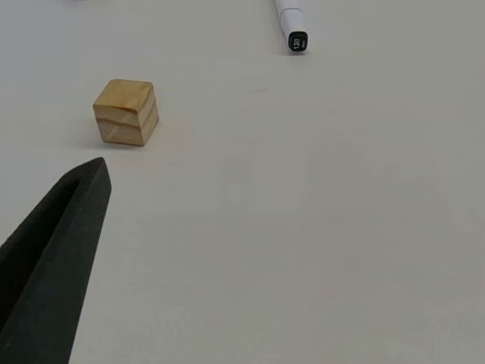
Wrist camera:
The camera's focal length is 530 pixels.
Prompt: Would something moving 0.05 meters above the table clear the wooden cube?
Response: Yes.

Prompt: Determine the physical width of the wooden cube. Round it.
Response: 0.03 meters.

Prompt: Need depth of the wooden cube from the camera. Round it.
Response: 0.27 meters.

